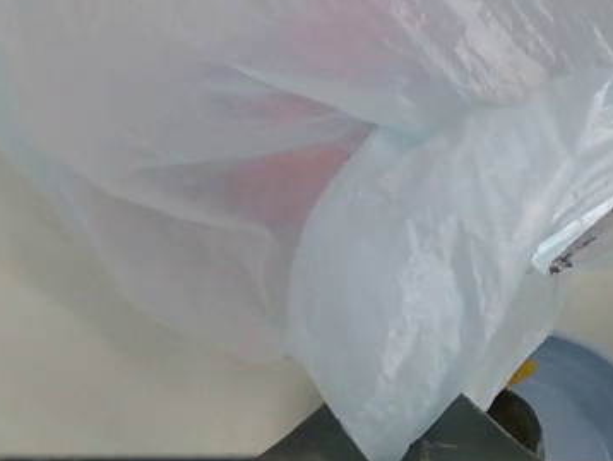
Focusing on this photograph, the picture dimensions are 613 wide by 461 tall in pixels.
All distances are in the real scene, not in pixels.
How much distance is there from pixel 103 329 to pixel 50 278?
0.039 m

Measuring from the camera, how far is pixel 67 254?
374mm

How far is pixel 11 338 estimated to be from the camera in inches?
14.48

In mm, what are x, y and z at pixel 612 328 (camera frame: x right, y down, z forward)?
(182, 58, 371)

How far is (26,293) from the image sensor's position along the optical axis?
1.218ft

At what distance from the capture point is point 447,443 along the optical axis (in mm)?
82

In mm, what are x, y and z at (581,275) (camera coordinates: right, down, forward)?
(164, 26, 376)

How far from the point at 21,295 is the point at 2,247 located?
0.090ft

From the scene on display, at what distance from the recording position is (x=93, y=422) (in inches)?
14.24

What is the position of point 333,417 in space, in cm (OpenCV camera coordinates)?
(0.4, 2.7, 9.5)

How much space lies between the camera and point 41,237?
1.232 feet

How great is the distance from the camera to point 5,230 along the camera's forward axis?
376mm

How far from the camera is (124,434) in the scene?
361mm

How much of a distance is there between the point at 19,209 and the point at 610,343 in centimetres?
34.0

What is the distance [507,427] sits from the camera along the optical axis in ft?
1.021
